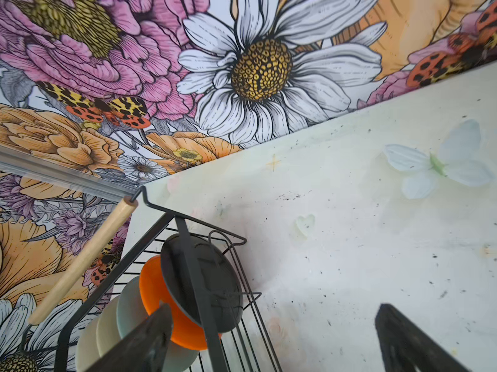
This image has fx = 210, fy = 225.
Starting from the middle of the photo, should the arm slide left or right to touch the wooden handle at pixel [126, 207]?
left
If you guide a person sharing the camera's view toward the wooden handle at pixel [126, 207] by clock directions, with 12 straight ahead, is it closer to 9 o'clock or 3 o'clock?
9 o'clock
